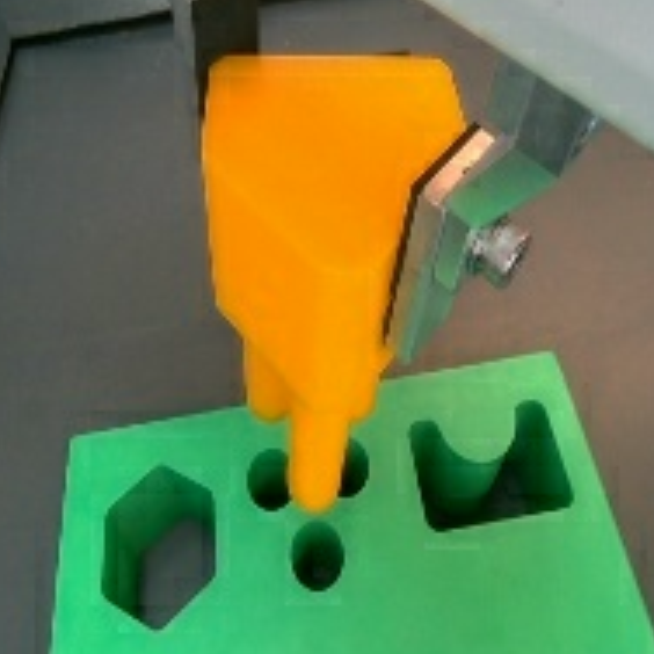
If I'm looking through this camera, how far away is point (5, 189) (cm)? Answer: ~38.7 cm
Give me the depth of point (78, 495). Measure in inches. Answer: ~9.2 in
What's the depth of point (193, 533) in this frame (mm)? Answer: ~272 mm
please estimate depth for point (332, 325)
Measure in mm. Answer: ~130 mm
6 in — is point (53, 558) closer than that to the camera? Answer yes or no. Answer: no
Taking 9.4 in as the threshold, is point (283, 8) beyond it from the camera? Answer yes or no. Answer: yes
